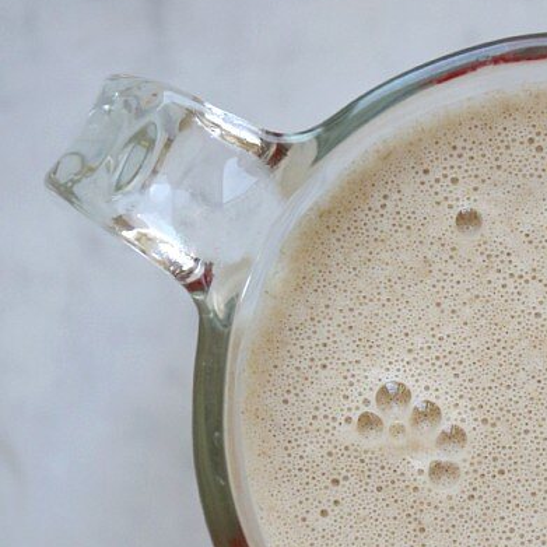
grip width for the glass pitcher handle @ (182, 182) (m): 0.026
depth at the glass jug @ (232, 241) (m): 0.350
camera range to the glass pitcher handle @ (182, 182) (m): 0.346
